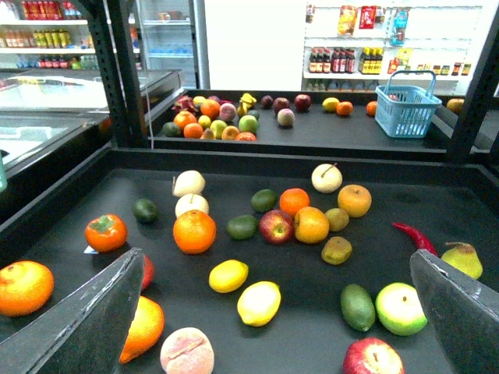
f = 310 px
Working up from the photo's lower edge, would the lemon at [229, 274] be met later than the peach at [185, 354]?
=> yes
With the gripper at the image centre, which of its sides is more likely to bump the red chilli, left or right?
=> right
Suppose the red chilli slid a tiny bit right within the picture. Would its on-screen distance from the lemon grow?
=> yes
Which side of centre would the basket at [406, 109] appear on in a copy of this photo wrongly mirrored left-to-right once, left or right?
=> left
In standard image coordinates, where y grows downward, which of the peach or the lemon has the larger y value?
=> the peach
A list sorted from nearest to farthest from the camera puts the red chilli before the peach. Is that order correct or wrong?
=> wrong
